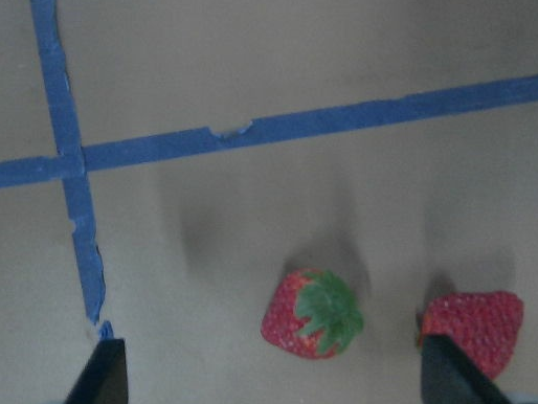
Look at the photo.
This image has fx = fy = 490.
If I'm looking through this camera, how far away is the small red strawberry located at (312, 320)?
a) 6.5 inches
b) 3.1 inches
a) 6.5 inches

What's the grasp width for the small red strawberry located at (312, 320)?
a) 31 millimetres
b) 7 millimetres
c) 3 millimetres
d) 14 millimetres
a) 31 millimetres

